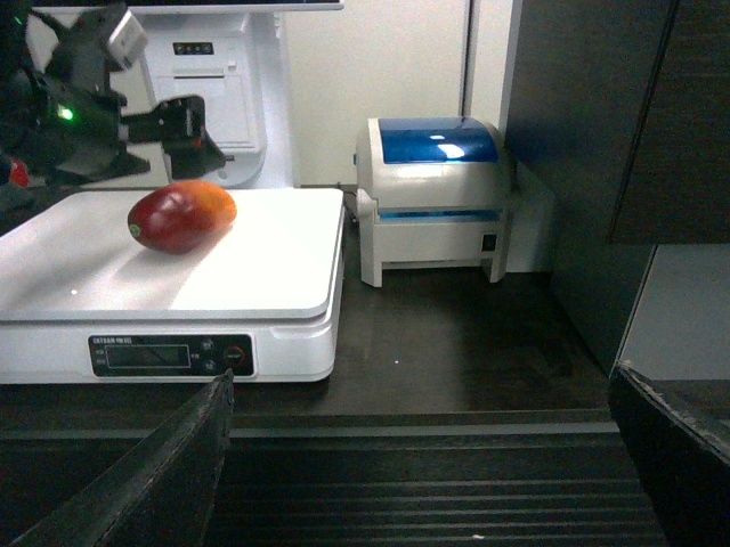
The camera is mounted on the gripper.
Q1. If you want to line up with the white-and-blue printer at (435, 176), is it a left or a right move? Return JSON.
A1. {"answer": "right"}

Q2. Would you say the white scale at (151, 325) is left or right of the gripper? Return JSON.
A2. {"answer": "left"}

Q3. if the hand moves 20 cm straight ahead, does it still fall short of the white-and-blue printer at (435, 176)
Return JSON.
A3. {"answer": true}

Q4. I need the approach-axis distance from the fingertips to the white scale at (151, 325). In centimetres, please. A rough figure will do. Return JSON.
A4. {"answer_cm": 22}

